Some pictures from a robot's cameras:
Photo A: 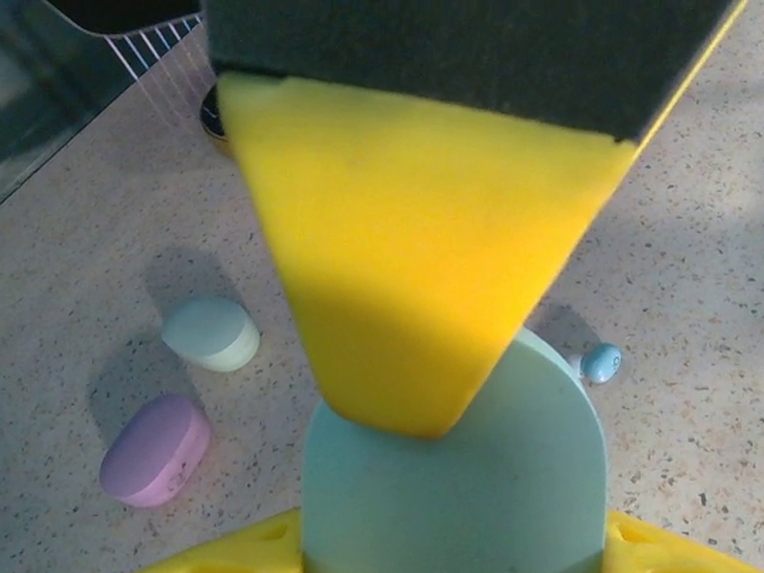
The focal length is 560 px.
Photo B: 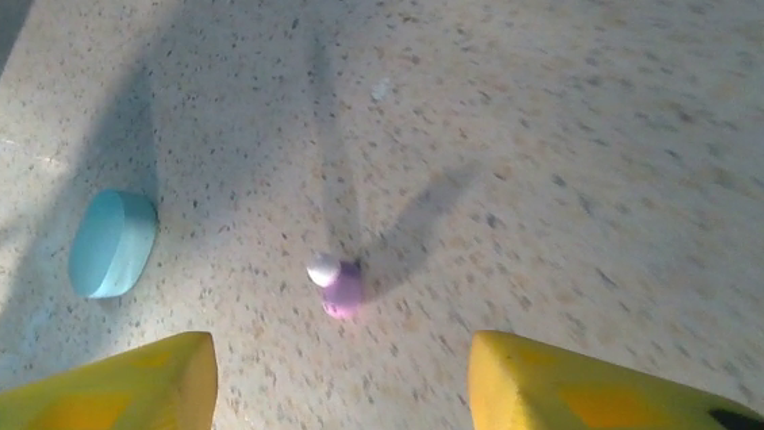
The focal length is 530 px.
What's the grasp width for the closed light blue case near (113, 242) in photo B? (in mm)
Approximately 42 mm.

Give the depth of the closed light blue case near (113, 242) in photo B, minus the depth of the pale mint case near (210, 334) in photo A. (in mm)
-46 mm.

